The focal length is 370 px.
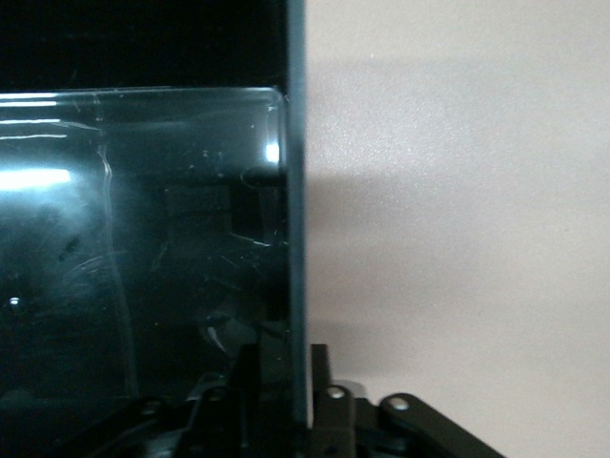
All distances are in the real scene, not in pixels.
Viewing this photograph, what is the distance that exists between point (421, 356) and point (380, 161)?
0.347 ft

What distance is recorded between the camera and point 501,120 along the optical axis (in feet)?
0.590

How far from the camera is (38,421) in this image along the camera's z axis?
200 mm

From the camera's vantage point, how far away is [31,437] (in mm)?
202

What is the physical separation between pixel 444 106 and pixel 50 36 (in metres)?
0.179

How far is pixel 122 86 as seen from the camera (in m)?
0.167

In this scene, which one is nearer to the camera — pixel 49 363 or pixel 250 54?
pixel 250 54

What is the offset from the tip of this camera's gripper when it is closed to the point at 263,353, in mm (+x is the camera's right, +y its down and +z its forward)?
(-12, 4, 26)

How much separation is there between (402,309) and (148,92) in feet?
0.539

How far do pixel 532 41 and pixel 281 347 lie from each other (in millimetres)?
194

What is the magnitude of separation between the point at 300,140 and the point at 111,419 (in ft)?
0.311

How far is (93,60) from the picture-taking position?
15.6 centimetres

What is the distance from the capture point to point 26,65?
159mm

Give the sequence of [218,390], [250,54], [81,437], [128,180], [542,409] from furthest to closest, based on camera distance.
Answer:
[542,409] → [128,180] → [250,54] → [218,390] → [81,437]

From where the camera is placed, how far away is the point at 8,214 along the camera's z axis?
18.0 centimetres

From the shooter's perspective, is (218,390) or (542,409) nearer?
(218,390)

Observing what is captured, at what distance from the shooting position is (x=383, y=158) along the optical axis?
0.184 metres

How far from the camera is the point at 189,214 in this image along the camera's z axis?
18.0 centimetres

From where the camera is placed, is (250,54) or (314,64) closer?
(250,54)

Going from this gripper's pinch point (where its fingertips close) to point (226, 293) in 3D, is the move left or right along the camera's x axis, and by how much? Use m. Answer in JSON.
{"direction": "left", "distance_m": 0.030}

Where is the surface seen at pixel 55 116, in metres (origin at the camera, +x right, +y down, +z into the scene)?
(-0.118, -0.053, 0.171)

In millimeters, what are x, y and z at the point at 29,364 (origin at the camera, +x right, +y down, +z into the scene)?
(-148, 71, 194)

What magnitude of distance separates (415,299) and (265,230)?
0.086 m

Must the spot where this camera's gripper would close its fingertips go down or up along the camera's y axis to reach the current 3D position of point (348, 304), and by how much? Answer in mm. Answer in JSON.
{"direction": "up", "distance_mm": 21}

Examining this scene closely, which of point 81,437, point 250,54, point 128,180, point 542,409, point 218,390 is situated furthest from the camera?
point 542,409

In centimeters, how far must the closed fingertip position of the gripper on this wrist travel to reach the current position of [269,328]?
2.8

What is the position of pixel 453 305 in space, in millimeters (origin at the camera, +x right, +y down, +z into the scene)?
(77, 40, 193)
